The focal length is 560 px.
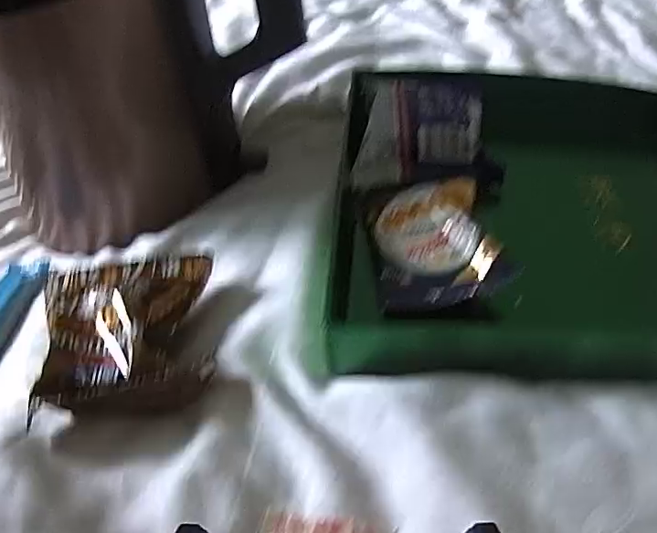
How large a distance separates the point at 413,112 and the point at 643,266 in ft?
0.48

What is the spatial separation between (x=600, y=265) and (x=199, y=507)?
217mm

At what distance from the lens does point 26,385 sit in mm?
234

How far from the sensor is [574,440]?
0.622 feet

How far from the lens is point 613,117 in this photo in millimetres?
346

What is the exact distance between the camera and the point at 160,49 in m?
0.27

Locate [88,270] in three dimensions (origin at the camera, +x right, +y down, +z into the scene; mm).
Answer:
(-118, -2, 261)

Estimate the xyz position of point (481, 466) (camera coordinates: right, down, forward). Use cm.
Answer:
(5.4, 6.9, 18.4)

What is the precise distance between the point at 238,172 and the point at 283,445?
19.6 centimetres

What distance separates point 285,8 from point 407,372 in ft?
0.62

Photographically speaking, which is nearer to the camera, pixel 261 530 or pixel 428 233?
pixel 261 530

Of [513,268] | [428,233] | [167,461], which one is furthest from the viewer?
[428,233]

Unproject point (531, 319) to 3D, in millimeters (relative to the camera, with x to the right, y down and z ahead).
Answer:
(90, 21, 240)

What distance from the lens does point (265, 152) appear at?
35.5 cm

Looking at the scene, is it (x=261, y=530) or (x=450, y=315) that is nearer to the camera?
(x=261, y=530)

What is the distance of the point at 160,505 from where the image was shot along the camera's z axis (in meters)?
0.19

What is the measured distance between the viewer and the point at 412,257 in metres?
0.25

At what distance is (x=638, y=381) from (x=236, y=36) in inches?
16.43

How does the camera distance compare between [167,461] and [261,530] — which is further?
[167,461]

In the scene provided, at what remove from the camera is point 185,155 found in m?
0.32

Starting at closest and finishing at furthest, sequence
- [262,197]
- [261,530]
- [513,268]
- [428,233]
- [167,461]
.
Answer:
1. [261,530]
2. [167,461]
3. [513,268]
4. [428,233]
5. [262,197]

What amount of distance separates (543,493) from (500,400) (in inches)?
1.65

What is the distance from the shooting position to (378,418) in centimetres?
20.6
